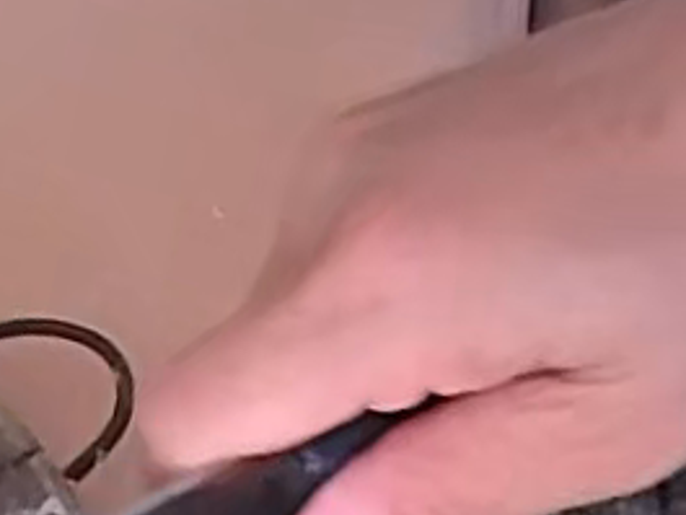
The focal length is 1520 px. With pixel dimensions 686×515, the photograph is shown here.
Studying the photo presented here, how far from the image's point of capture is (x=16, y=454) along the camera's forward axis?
0.360 meters

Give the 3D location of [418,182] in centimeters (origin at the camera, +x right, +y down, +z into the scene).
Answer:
(1.0, -1.0, 20.3)

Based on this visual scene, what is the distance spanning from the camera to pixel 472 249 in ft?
0.653

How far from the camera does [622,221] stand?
7.94 inches

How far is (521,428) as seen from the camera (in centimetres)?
21.0

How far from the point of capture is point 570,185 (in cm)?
20.4

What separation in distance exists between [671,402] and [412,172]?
45 mm

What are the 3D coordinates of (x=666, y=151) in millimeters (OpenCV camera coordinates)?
(42, -14, 206)

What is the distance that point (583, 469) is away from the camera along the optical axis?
0.692 feet

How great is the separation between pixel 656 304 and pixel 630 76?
0.033 m

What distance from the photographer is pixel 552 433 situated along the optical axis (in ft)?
0.687

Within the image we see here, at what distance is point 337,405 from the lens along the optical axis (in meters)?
0.207

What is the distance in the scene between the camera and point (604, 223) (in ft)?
0.661

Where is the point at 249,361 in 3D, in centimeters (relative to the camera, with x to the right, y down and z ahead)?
(-1.3, 1.4, 20.6)
